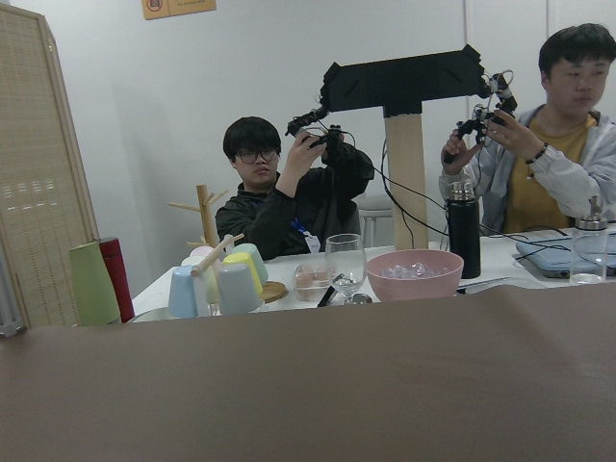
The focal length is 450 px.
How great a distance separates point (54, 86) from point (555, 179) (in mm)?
1803

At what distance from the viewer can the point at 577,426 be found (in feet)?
1.32

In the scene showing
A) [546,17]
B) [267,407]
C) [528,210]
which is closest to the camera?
[267,407]

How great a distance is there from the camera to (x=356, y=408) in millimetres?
471

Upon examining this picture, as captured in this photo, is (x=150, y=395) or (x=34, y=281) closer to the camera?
(x=150, y=395)

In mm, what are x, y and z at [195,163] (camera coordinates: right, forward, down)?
(-651, 2588, -407)

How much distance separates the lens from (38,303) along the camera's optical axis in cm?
160.6

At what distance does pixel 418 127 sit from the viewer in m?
1.23

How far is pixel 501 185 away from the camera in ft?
5.14

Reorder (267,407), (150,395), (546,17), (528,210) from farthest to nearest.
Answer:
(546,17) → (528,210) → (150,395) → (267,407)

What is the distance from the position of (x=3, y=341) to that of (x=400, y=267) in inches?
29.23

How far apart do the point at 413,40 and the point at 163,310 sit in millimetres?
2065

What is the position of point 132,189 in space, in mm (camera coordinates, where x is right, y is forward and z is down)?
(-1035, 2631, -261)

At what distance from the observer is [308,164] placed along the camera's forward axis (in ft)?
4.09

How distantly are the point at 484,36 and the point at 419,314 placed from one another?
2.18 m

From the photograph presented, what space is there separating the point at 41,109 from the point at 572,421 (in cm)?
187.7

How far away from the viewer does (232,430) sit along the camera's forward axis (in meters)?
0.46

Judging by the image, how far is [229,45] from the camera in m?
2.43

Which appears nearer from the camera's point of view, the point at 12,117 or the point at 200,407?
the point at 200,407

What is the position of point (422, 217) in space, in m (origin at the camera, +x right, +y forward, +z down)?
(0.324, 1.277, -0.047)

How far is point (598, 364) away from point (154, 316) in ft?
2.51

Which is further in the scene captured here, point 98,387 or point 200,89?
point 200,89

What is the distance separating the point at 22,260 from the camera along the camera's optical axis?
154.9 cm
